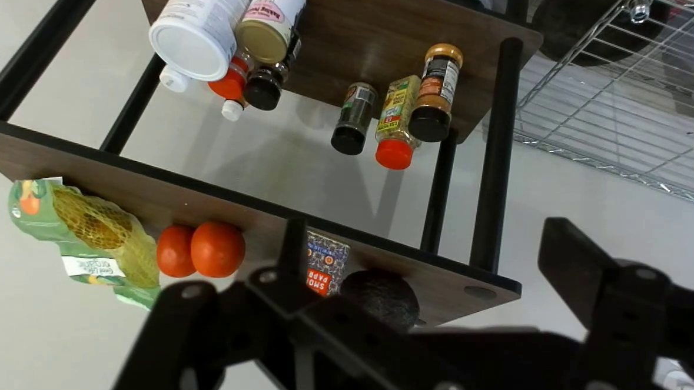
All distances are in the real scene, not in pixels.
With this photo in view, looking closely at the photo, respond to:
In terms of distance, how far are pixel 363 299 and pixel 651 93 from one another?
108.5 centimetres

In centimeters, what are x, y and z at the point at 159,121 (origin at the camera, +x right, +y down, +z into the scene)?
(-39.3, -15.4, 90.6)

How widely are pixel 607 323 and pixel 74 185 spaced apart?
0.55 meters

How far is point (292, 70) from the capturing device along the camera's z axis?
2.520 ft

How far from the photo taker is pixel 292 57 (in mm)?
666

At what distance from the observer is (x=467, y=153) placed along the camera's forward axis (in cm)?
99.4

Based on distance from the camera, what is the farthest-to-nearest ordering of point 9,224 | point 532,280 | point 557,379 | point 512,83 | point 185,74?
point 532,280 > point 9,224 > point 185,74 > point 512,83 > point 557,379

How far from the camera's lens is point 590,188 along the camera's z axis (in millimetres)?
1019

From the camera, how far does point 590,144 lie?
1.02 meters

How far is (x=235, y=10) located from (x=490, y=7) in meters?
0.40

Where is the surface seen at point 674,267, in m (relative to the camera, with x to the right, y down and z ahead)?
(0.748, 0.166, 0.987)

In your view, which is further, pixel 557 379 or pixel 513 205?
pixel 513 205

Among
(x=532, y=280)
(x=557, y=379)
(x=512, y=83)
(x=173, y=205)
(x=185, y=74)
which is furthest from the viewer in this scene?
(x=532, y=280)

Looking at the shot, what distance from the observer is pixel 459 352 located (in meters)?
0.09

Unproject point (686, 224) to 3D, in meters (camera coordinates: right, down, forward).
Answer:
(0.810, 0.070, 1.032)

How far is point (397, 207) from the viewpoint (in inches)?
36.44

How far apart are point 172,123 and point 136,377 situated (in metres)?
0.91

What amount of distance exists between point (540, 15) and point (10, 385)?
1254 millimetres

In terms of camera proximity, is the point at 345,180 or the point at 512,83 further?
the point at 345,180

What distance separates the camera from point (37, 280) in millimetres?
759

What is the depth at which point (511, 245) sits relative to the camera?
0.94 metres

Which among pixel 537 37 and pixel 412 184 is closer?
pixel 537 37

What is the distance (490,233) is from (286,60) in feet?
1.30
